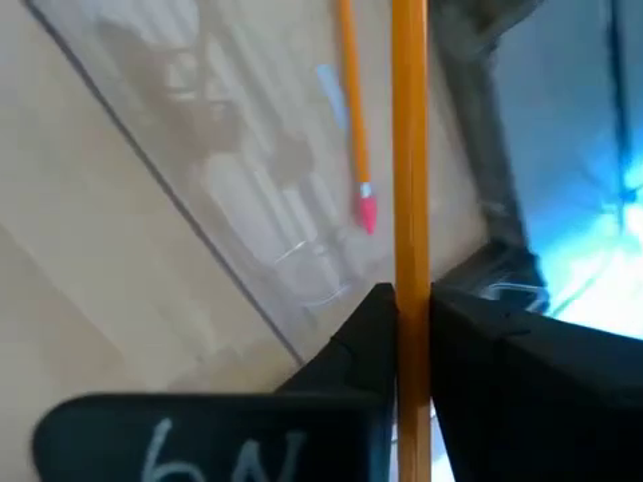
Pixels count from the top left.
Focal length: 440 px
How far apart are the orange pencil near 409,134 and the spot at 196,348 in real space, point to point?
0.210 m

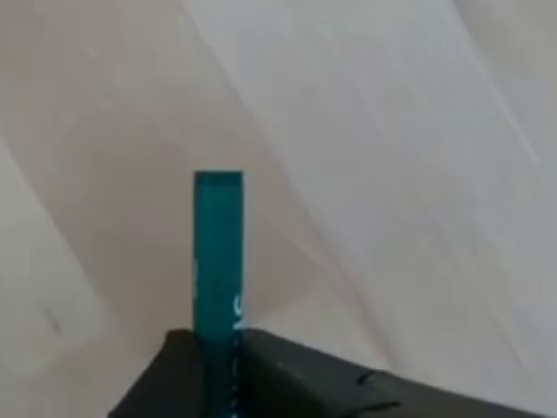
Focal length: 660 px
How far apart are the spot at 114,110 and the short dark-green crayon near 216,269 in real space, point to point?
0.054 m

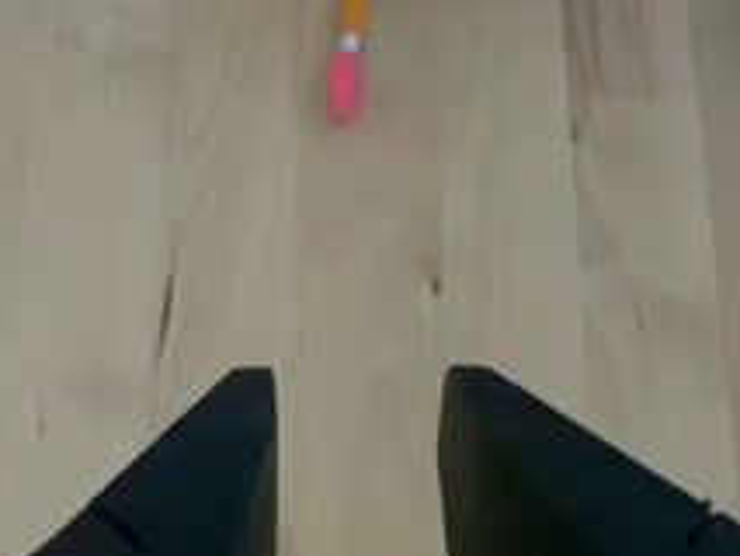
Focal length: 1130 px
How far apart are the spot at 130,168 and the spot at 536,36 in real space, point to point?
0.153 m

